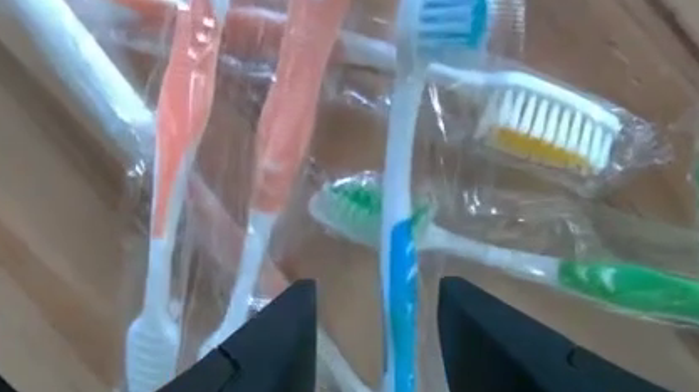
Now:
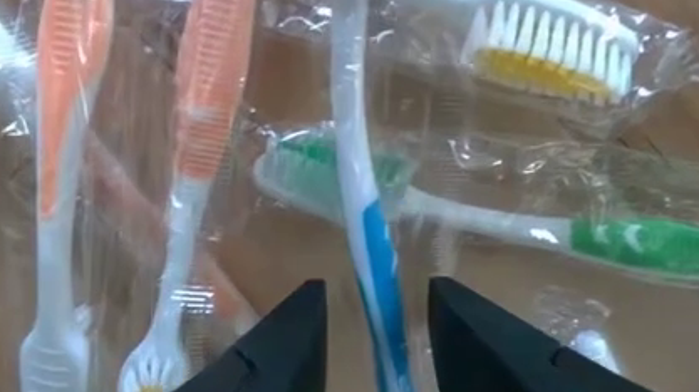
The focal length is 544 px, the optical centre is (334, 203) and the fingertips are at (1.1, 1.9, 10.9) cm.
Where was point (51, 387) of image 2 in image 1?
[149, 361]
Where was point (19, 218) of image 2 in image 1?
[136, 236]
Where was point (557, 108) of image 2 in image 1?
[550, 174]
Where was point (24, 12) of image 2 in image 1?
[148, 80]
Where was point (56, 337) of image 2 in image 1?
[156, 324]
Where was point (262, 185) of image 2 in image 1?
[316, 219]
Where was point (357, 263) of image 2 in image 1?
[382, 274]
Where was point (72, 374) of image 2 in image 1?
[167, 351]
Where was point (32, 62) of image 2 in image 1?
[153, 117]
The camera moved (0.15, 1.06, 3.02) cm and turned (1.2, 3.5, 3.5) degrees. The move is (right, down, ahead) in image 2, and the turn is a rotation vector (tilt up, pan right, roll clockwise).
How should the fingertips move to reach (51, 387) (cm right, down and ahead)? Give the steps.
Same point in image 1: (149, 361)
Lens distortion: small
Corrected for the turn = (149, 361) rotated by (-1.2, -3.5, -3.5) degrees = (120, 390)
Disparity in x = 120 - 51 = 69 px
Pixels from centre = 120 - 334 = -214 px
Depth = (focal length · move right - pixels from centre · move ahead) / disparity = (544 · 0.15 - (-214) · 3.02) / 69 = (81.6 - (-646.28)) / 69 = 727.88 / 69 = 10.5 cm
Right of the camera = (x - centre x) · depth / focal length = (51 - 334) · 10.5 / 544 = -5.5 cm
Down from the camera = (y - centre y) · depth / focal length = (387 - 203) · 10.5 / 544 = 3.6 cm
Offset = (right, down, depth) - fingertips = (-5.5, 3.6, 10.5) - (1.1, 1.9, 10.9) = (-6.6, 1.7, -0.4) cm
Would the fingertips close on that exact spot? no
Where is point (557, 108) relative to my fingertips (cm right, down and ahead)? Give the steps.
Same point in image 1: (550, 174)
Lens distortion: small
Corrected for the turn = (550, 174) rotated by (-1.2, -3.5, -3.5) degrees = (510, 174)
Disparity in y = 174 - 108 = 66 px
Pixels from centre = 174 - 203 = -29 px
Depth = (focal length · move down - pixels from centre · move ahead) / disparity = (544 · 1.06 - (-29) · 3.02) / 66 = (576.64 - (-87.58)) / 66 = 664.22 / 66 = 10.1 cm
Right of the camera = (x - centre x) · depth / focal length = (557 - 334) · 10.1 / 544 = 4.1 cm
Down from the camera = (y - centre y) · depth / focal length = (108 - 203) · 10.1 / 544 = -1.8 cm
Offset = (right, down, depth) - fingertips = (4.1, -1.8, 10.1) - (1.1, 1.9, 10.9) = (3.0, -3.7, -0.8) cm
Would the fingertips close on that exact spot? no
